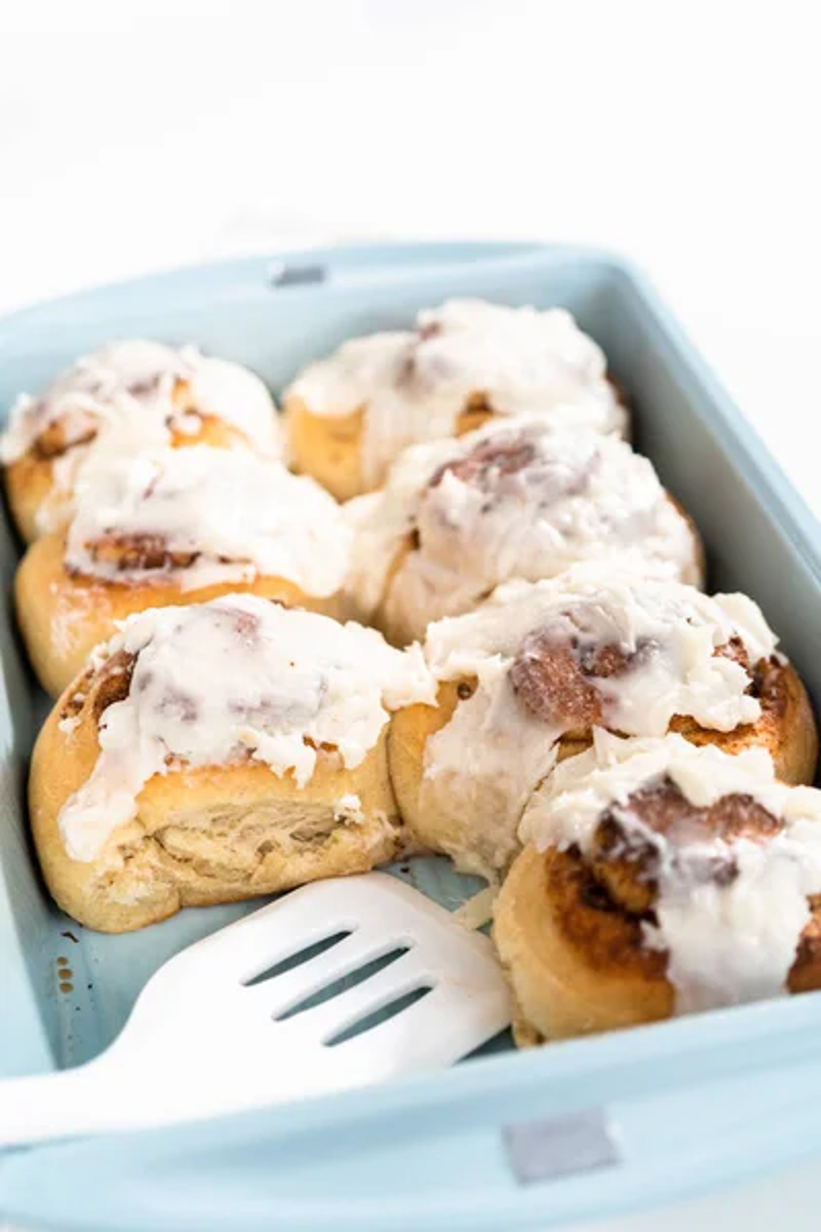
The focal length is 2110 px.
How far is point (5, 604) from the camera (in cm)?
57.0
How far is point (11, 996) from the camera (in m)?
0.452
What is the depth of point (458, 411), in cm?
59.7
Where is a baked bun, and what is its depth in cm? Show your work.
Pixel: (579, 688)
Opposite edges: (391, 754), (772, 639)
Size in pixels = √((772 - 391)² + (754 - 639)²) = 398 px
Physical size ≈ 9.3 cm
Depth = focal length × physical size / size in pixels = 2110 × 9.3 / 398 = 49.3 cm
